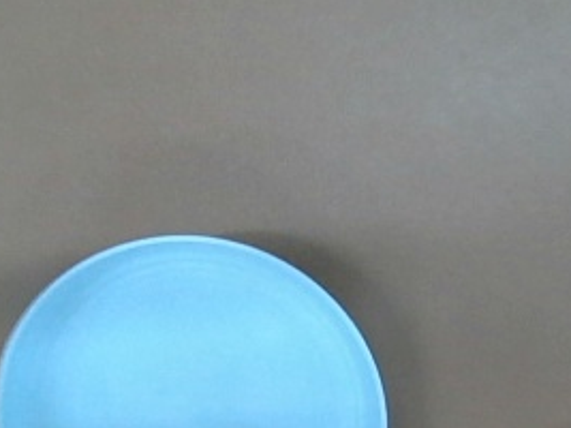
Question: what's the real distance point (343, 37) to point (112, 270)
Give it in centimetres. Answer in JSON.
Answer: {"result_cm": 16.1}

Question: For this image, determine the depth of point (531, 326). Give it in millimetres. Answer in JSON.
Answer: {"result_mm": 412}

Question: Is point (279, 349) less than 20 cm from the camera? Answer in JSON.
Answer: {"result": false}

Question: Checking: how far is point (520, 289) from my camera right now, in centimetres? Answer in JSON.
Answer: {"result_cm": 41.2}

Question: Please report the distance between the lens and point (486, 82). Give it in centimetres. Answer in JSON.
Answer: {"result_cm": 40.9}

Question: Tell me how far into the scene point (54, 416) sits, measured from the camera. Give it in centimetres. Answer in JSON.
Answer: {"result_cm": 43.2}

